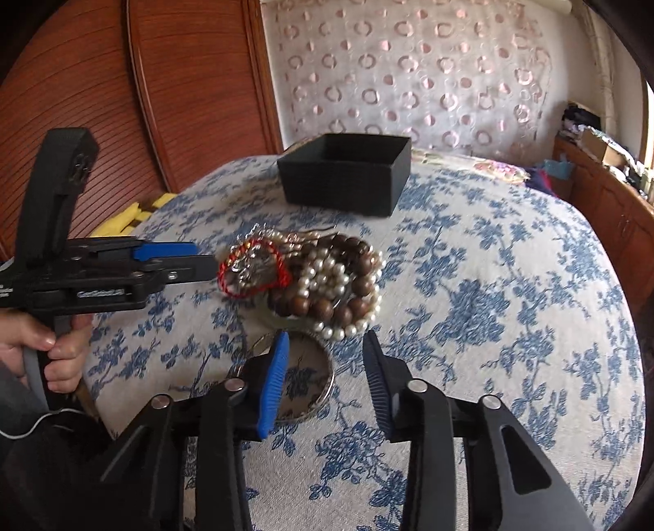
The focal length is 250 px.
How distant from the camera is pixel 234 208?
1.021ft

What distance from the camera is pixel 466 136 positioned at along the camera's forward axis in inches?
62.35

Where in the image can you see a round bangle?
(327, 380)

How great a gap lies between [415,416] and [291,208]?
26.1cm

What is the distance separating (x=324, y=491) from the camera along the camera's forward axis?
9.1 cm

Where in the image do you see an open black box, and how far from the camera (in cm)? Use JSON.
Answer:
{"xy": [348, 180], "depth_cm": 23.6}

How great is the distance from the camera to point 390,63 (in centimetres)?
140.0

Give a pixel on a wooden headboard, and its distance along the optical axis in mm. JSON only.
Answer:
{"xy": [184, 82], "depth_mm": 677}

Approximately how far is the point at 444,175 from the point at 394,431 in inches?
13.90

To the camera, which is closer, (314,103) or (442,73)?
(442,73)

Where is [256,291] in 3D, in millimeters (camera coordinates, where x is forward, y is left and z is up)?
(185, 52, -12)

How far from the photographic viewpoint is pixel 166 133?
2.332 feet

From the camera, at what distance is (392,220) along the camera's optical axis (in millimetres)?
245

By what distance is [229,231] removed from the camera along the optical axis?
26.9 cm

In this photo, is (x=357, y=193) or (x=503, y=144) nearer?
(x=357, y=193)

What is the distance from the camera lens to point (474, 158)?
3.644 ft

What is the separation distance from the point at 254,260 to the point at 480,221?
234mm

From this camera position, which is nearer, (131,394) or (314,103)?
(131,394)

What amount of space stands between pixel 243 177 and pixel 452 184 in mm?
329

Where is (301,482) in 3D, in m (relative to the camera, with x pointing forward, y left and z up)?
(0.095, 0.012, -0.105)
